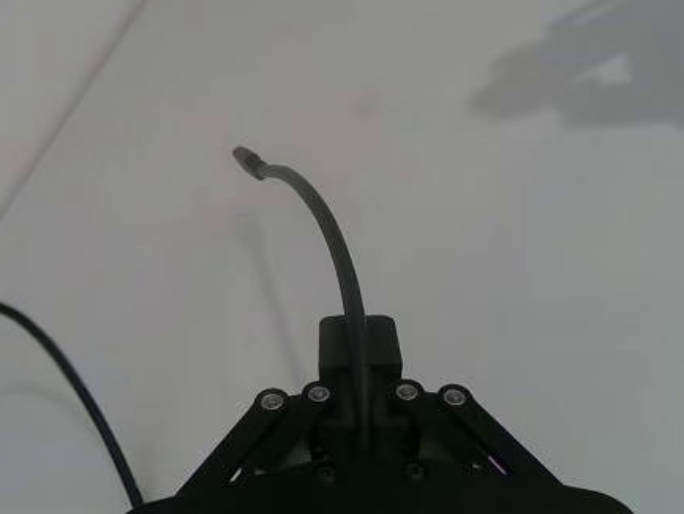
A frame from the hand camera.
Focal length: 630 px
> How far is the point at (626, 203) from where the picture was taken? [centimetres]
22.3
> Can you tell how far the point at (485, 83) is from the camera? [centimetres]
28.6
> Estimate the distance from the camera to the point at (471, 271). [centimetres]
23.6
